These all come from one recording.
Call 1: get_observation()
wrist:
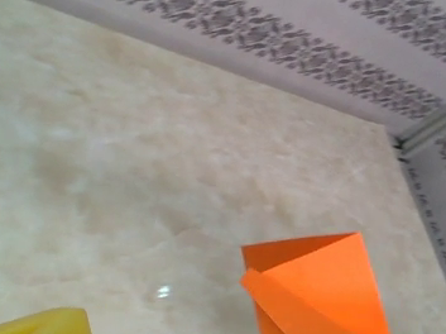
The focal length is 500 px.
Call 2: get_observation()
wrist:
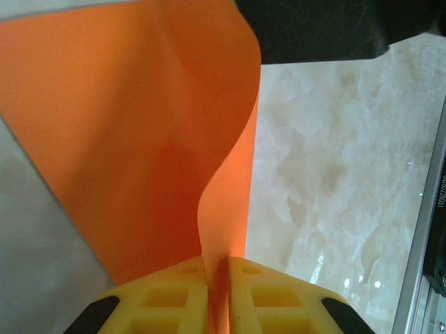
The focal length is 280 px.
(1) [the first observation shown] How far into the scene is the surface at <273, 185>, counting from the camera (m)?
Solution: Roughly 0.635 m.
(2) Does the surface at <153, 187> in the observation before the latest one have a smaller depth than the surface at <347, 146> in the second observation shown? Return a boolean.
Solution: False
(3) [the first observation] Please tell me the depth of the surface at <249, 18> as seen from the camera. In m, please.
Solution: Roughly 0.639 m.
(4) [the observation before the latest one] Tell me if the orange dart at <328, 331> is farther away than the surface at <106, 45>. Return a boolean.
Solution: False
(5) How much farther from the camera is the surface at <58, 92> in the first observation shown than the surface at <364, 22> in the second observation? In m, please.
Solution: 0.447 m.
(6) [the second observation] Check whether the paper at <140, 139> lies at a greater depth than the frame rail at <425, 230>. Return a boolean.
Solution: False
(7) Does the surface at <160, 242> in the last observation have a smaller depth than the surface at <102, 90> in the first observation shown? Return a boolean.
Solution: True
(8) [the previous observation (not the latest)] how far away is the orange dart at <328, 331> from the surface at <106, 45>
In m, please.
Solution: Roughly 0.429 m.
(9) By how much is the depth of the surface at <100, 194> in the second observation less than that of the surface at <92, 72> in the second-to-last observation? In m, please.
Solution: 0.460 m.
